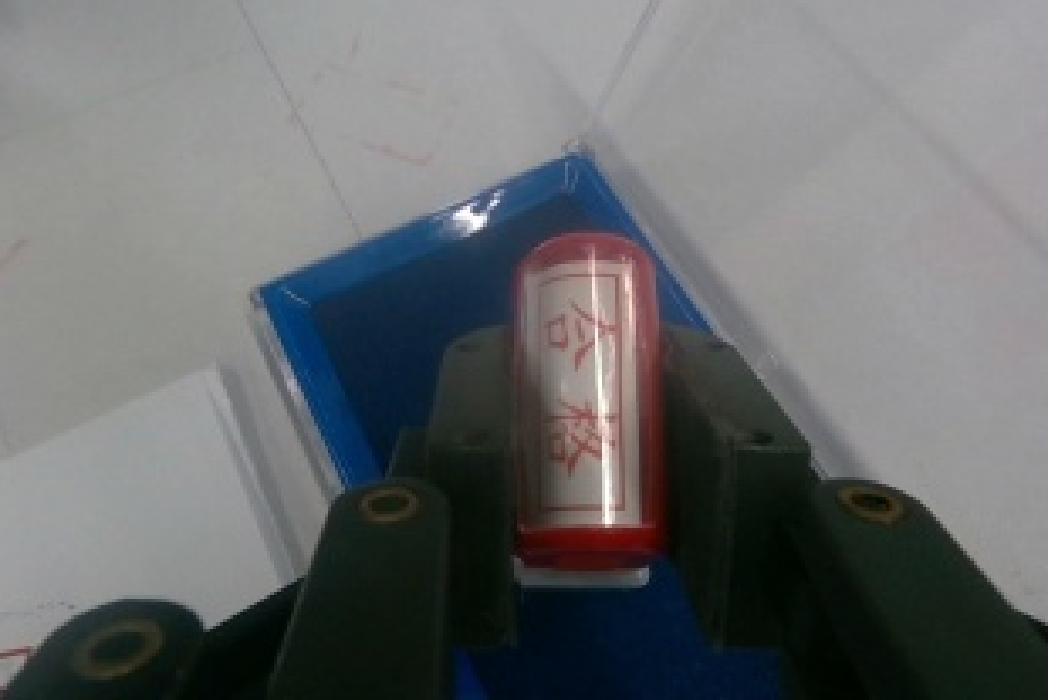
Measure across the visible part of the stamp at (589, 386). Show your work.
Real span ≈ 4.6 cm
Endpoints: (589, 235), (589, 579)
Span in pixels = 579 - 235 = 344 px
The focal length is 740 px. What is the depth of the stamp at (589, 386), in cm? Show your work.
Depth = focal length · real span / span in pixels = 740 · 4.6 / 344 = 9.9 cm
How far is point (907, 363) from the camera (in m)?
0.17
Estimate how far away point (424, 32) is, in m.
0.21
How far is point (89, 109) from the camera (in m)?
0.20
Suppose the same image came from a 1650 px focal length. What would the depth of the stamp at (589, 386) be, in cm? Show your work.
Depth = focal length · real span / span in pixels = 1650 · 4.6 / 344 = 22.1 cm
